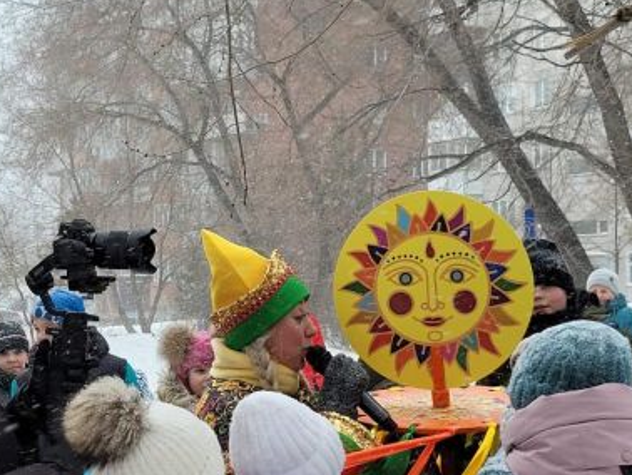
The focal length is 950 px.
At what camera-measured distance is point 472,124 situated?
1161 cm

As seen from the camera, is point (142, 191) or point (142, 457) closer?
point (142, 457)

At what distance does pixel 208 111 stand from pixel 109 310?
14.1 meters

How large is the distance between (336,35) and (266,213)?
3709mm

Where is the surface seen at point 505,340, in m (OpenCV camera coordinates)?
(0.61, 0.33, 3.06)

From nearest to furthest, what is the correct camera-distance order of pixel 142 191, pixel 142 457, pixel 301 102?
pixel 142 457
pixel 301 102
pixel 142 191

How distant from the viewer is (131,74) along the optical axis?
17.1m

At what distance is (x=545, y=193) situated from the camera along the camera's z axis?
11.4 m

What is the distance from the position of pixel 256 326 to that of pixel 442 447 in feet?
2.25

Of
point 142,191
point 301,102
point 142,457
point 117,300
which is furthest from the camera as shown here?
point 117,300

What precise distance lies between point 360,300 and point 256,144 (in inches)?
553

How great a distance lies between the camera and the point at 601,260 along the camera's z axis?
41191mm

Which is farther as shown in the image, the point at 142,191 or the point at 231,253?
the point at 142,191

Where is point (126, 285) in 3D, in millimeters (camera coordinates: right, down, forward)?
(-5497, 1383, 27617)

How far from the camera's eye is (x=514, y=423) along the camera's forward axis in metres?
1.90

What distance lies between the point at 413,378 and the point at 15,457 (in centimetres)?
138

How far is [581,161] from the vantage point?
15531 mm

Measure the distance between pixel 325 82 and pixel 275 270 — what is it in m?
12.9

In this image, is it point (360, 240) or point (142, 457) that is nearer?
point (142, 457)

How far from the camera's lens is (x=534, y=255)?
4.53 meters

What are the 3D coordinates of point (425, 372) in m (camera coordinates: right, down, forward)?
(0.36, 0.44, 3.13)

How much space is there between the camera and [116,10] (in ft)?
44.9

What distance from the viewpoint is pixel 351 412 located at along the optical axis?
292 centimetres
